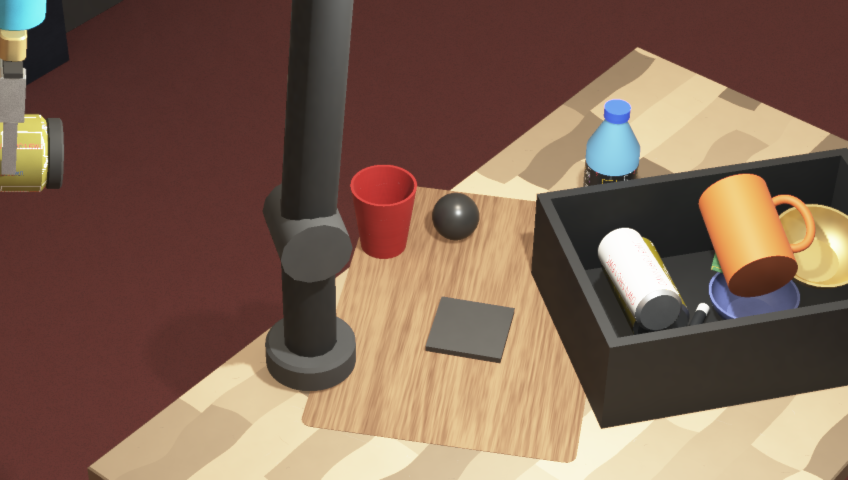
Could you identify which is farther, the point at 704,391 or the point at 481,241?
the point at 481,241

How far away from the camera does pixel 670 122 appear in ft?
8.039

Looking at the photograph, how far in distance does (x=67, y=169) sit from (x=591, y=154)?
1.446 metres

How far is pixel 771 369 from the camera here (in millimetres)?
2034

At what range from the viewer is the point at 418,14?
12.344 feet

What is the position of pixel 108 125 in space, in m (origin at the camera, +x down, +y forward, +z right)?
(-0.210, 3.466, -0.579)

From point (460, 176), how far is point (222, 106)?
48.4cm

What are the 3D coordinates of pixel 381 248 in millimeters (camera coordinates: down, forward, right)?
(10, 2220, -50)

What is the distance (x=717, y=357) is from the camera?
6.562ft

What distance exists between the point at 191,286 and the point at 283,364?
1.111 metres

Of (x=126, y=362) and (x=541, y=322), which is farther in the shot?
(x=126, y=362)

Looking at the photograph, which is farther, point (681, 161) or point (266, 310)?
point (266, 310)

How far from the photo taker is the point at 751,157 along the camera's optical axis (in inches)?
94.34

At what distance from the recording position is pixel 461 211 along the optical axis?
2224mm

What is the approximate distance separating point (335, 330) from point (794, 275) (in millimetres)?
505

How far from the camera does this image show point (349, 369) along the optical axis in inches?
81.56

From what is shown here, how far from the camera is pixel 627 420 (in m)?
2.029
